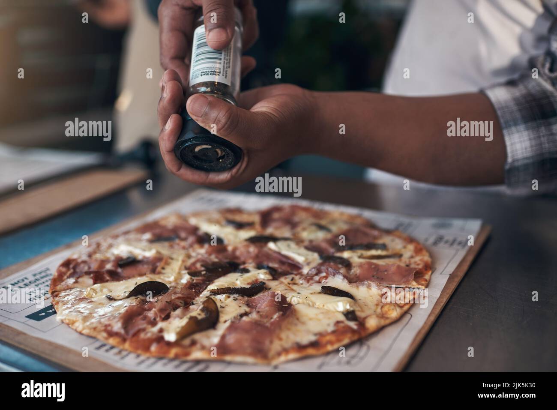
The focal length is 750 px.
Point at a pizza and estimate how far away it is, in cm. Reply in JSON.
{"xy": [241, 283], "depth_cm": 58.1}
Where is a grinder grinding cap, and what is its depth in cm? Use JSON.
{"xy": [204, 148], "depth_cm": 56.1}
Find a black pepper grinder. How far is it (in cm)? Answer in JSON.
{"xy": [217, 85], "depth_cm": 55.5}
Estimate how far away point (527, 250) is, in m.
0.66
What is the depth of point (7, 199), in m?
0.81
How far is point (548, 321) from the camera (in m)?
0.54
